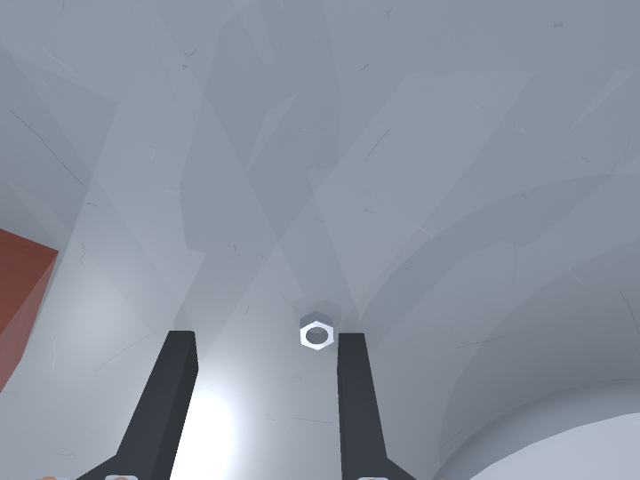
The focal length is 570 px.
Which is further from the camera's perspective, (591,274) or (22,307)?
(591,274)

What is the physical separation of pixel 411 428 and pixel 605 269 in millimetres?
82

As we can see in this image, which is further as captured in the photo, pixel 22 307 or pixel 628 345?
pixel 628 345

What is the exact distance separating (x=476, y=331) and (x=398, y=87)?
0.081 metres

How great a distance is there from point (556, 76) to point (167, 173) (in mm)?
99

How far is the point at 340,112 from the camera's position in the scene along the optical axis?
13.8cm

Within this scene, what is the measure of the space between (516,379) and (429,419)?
3.2 cm

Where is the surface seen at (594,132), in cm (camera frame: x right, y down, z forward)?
(6.9, -2.7, 14.3)

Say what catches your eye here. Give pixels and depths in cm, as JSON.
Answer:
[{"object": "nut", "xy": [316, 338], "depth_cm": 17.0}]

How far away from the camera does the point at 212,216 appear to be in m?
0.151

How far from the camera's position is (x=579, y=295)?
0.168 m

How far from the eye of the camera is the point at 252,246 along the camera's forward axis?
15.6cm

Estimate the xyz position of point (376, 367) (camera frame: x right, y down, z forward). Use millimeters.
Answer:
(18, 41, 180)

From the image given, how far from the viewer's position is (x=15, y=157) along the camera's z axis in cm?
14.1

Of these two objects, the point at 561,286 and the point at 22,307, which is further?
the point at 561,286

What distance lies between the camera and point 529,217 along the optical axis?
15.4 centimetres

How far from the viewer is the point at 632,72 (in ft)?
0.444

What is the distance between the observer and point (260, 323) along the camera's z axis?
0.170 m
